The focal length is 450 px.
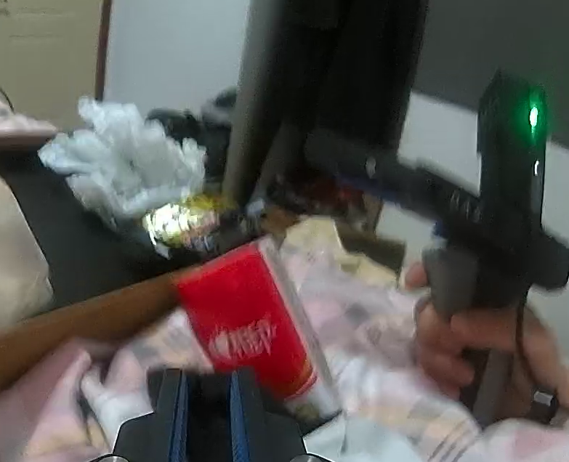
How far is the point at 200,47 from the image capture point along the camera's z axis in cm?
205.1

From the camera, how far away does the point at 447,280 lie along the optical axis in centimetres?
25.3

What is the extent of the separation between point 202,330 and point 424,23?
1.047 m

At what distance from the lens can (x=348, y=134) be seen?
1.308m

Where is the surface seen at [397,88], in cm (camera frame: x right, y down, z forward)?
(33.1, -40.6, 120.5)

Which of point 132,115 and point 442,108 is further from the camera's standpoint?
point 442,108

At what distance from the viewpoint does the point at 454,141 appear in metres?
1.043

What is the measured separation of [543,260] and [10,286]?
0.258m

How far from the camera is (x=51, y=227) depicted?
0.894ft

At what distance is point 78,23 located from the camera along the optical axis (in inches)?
84.70

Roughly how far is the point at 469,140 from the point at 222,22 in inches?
55.42

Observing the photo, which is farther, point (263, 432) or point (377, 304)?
point (377, 304)

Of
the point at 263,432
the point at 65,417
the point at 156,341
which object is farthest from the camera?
the point at 156,341

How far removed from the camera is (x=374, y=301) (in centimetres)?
33.1

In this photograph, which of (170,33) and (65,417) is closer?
(65,417)

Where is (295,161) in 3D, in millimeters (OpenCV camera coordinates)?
(44, -259, 1662)

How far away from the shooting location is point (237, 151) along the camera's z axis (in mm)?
1437

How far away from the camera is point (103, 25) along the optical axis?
90.42 inches

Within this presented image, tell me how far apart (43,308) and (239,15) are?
2007mm

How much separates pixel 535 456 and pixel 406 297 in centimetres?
19.5

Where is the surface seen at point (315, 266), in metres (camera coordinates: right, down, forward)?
(0.030, 0.034, 0.430)

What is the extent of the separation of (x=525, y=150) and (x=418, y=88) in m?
0.919

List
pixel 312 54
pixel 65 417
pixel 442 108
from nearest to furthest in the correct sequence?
pixel 65 417
pixel 442 108
pixel 312 54
